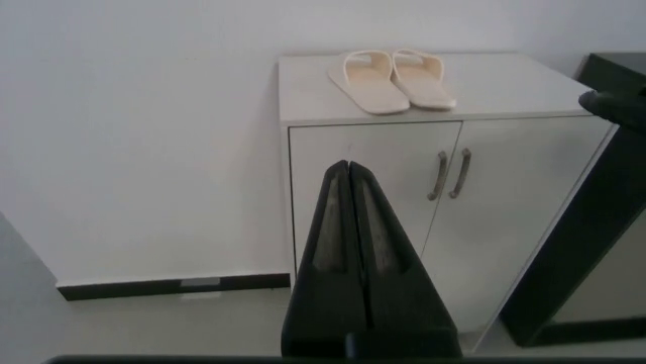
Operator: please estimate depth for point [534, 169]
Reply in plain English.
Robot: Seen from the camera, point [534, 169] lies at a depth of 42.8 centimetres.
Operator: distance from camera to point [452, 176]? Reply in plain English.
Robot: From the viewpoint of this photo, point [452, 176] is 41.3 centimetres away.
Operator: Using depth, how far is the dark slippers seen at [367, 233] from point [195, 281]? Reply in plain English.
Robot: I can't spot any dark slippers.
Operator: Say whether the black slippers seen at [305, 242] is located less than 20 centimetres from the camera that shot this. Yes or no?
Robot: I don't see any black slippers in this image.
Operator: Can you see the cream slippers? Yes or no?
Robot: Yes
